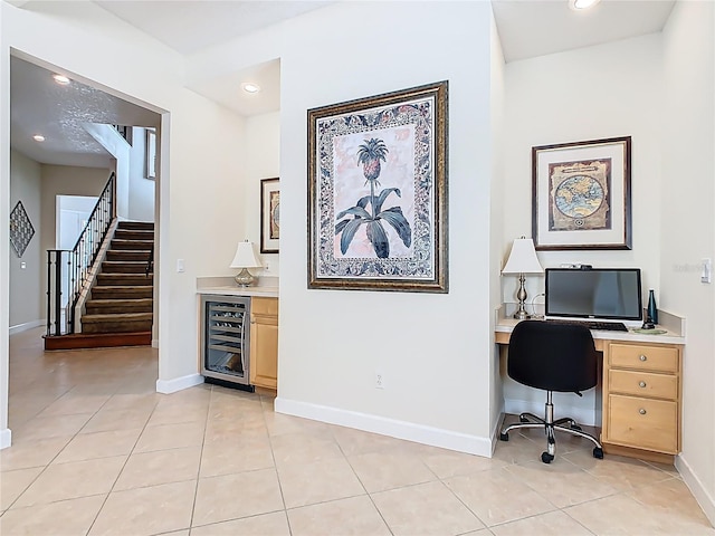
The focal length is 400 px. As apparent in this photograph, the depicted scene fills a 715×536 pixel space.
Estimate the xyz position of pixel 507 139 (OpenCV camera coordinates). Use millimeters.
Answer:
(1207, -1037, 3250)

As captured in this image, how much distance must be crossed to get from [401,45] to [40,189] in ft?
25.0

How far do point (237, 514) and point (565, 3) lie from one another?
343cm

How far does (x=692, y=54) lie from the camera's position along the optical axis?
2.24 metres

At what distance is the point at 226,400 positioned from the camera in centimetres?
348

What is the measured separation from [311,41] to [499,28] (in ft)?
4.52

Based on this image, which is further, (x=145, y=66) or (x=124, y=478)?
(x=145, y=66)

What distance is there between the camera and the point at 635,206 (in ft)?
9.53

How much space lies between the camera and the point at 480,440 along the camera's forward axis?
2.49 m

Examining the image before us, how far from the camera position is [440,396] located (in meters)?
2.62

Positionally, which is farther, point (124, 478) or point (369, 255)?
point (369, 255)

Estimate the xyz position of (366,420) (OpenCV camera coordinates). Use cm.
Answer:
(7, 107, 285)

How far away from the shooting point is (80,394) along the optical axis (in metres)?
3.56

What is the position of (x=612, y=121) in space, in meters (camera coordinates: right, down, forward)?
(1.87, -1.08, 2.96)

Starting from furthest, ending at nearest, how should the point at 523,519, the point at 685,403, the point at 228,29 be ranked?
the point at 228,29
the point at 685,403
the point at 523,519

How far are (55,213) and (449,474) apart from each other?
325 inches

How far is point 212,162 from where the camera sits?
13.4 ft

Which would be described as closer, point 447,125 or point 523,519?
point 523,519

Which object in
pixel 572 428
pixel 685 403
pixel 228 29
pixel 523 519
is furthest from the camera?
pixel 228 29

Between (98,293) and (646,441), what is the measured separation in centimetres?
683

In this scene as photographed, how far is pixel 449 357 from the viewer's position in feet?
8.52

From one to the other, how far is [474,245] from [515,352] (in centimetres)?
73

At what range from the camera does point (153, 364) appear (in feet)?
15.3
